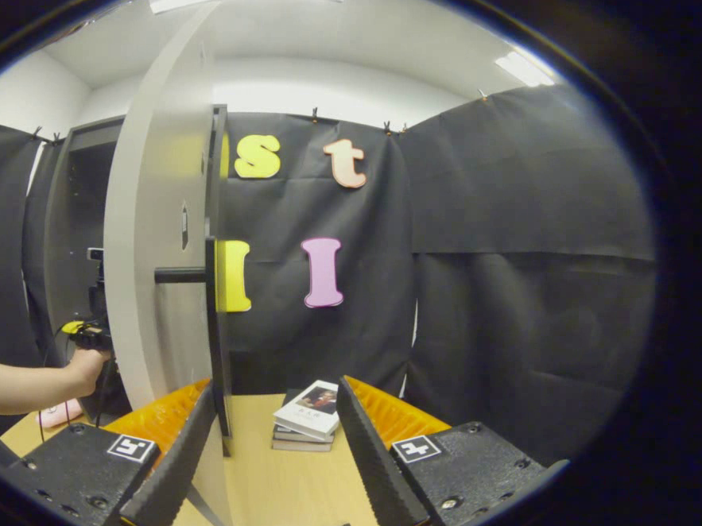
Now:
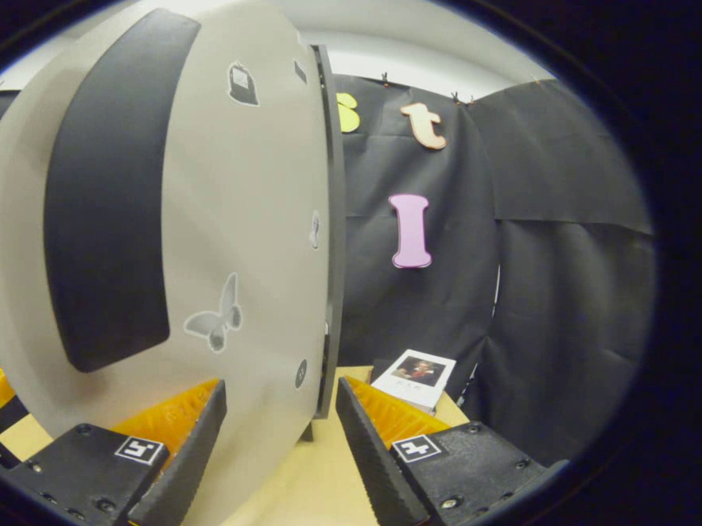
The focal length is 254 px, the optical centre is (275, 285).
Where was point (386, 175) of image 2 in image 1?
[302, 219]
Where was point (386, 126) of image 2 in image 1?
[307, 168]
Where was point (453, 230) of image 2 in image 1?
[367, 267]
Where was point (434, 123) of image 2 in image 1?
[356, 160]
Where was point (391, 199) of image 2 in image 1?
[303, 244]
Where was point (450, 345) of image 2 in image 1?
[369, 372]
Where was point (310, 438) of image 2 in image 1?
[228, 453]
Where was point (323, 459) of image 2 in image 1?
[243, 472]
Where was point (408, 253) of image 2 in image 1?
[319, 293]
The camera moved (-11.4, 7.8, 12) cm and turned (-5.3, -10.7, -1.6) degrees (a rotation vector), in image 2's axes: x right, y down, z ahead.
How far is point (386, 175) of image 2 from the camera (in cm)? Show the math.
Match in image 1: (302, 219)
Lens distortion: too large to triangulate
Estimated depth ~ 77.2 cm
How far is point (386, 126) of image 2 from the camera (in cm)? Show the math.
Match in image 1: (307, 168)
Lens distortion: too large to triangulate
Estimated depth ~ 74.0 cm
